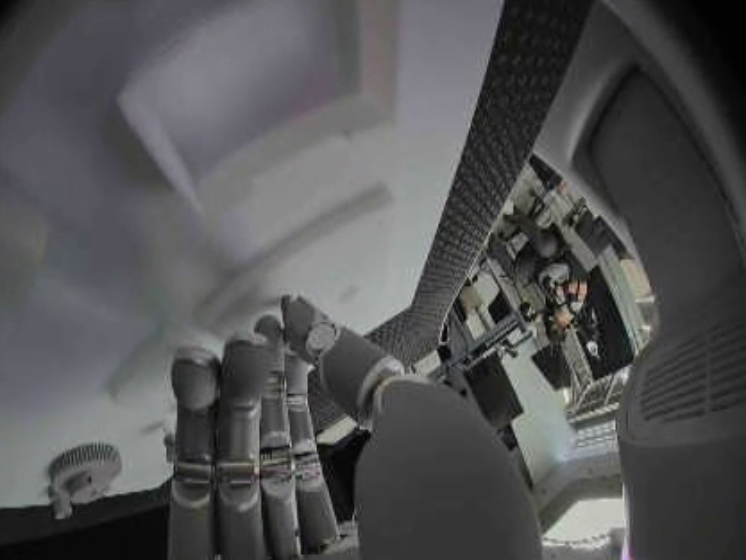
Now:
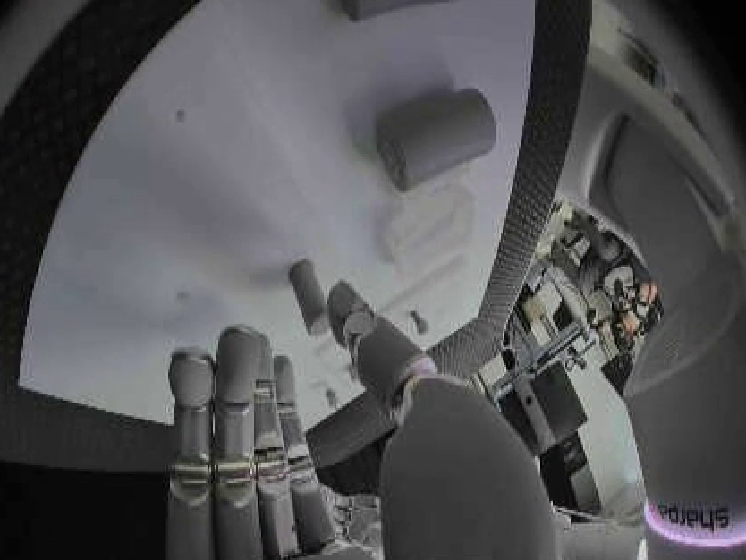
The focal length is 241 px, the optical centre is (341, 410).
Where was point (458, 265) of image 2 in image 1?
[378, 211]
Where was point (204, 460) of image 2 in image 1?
moved
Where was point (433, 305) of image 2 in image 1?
[333, 288]
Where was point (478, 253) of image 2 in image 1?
[418, 193]
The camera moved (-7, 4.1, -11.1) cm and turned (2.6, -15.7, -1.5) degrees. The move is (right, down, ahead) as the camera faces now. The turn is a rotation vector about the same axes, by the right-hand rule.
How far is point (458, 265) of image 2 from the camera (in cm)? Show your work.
Match in image 1: (378, 211)
Lens distortion: too large to triangulate
Estimated depth ≈ 21.4 cm
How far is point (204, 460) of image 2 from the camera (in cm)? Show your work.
Match in image 1: it moved, so can't triangulate
Estimated depth ≈ 7.8 cm
